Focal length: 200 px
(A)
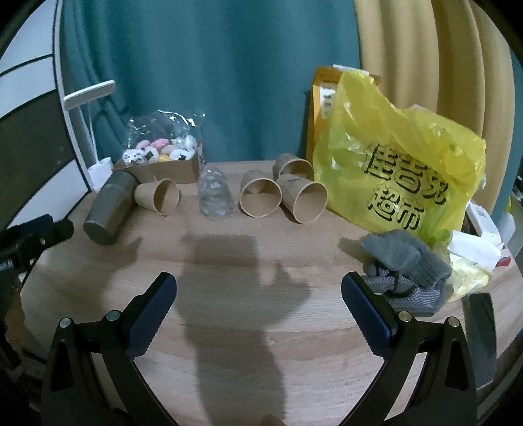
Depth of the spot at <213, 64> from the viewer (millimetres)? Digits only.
393
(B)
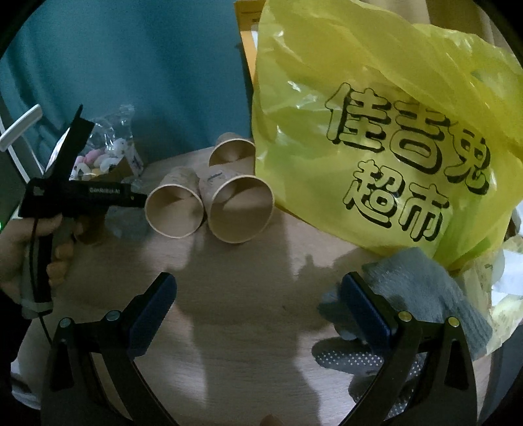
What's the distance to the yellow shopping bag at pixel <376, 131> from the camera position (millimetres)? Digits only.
146
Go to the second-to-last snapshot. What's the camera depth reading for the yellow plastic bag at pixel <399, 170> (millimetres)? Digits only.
269
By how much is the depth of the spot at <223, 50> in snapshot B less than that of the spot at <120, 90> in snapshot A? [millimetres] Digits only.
145
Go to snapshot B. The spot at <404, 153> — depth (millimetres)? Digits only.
132
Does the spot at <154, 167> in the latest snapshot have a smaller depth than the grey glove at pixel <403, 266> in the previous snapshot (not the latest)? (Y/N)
N.
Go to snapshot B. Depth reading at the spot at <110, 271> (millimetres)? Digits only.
221
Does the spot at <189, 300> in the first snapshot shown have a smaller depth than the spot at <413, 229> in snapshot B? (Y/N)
N.
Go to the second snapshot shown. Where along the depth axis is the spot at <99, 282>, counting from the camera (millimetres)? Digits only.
209
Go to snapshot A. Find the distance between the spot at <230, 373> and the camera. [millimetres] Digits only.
167
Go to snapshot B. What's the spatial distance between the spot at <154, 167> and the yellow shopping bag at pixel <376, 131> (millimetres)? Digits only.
428
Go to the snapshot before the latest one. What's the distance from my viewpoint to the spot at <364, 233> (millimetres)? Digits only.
313
